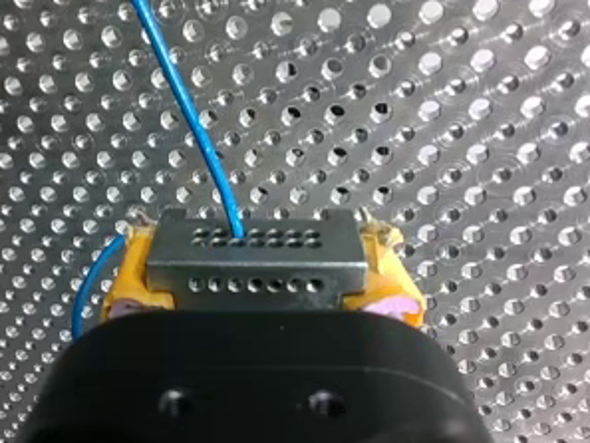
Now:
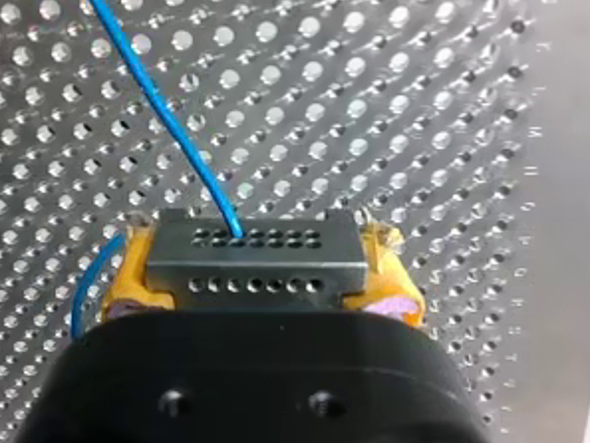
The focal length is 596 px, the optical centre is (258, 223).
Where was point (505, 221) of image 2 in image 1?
out of view
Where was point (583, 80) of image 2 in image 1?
out of view
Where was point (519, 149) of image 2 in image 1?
out of view
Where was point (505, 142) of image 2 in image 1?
out of view
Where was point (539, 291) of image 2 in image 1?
out of view
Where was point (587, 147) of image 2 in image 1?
out of view
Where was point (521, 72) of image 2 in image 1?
out of view
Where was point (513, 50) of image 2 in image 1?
out of view
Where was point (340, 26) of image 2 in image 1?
out of view
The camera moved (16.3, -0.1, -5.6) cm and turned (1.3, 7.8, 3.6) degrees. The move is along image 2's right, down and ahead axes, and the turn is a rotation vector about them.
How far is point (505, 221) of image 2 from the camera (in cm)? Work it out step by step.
Same point in image 1: out of view, so can't triangulate
Estimated depth ≈ 33.8 cm
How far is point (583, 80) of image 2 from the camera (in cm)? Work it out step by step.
Same point in image 1: out of view, so can't triangulate
Estimated depth ≈ 29.7 cm
